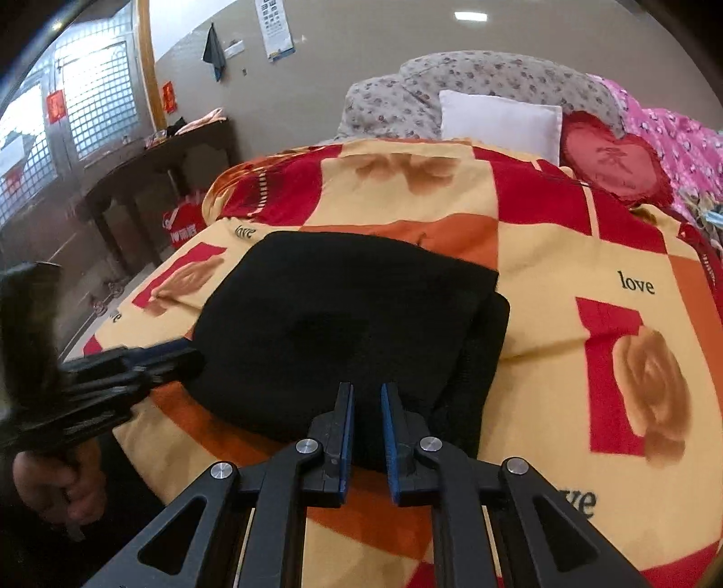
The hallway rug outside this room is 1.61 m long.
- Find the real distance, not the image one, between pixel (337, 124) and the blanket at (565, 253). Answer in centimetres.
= 138
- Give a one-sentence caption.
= Two grippers near a dark folded cloth on a colorful patterned blanket.
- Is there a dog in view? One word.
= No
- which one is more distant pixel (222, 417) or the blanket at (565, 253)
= blanket at (565, 253)
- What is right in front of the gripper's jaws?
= A folded black cloth
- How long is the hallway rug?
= 1.61 m
